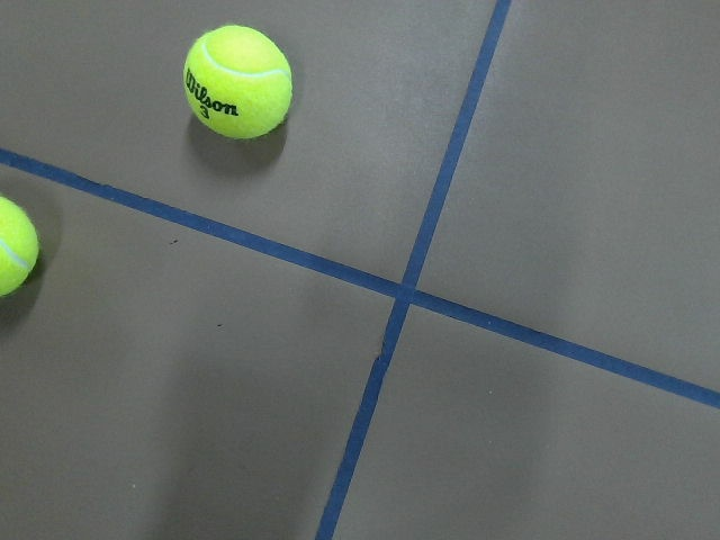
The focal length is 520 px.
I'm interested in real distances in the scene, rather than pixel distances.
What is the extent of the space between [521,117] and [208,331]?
0.858ft

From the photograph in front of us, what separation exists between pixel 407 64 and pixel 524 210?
13.4cm

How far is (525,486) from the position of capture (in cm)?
33.0

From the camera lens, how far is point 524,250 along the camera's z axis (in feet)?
1.161

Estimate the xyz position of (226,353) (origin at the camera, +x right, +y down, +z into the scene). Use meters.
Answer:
(-0.088, 0.056, 0.341)

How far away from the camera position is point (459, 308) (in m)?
0.347

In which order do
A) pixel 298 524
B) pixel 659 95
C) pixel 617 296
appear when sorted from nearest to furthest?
pixel 298 524 < pixel 617 296 < pixel 659 95

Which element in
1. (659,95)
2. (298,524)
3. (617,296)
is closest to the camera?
(298,524)

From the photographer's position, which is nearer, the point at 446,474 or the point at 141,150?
the point at 446,474

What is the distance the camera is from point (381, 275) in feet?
1.149

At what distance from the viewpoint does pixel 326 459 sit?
13.06 inches

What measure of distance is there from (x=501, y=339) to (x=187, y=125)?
261 mm

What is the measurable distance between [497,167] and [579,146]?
0.060m

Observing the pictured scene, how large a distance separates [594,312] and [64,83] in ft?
1.320

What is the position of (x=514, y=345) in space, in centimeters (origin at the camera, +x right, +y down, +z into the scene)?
(10.1, 5.1, 34.4)

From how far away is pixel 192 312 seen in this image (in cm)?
34.6

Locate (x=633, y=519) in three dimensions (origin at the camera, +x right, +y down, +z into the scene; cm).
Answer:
(17.2, 15.9, 32.7)

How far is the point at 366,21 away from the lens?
37.8 centimetres

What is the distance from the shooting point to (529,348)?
34.4 centimetres

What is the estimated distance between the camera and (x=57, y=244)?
0.352 metres

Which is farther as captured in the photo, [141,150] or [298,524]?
[141,150]

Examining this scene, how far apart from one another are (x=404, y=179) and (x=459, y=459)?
0.189 meters

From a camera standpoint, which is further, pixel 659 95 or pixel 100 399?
pixel 659 95
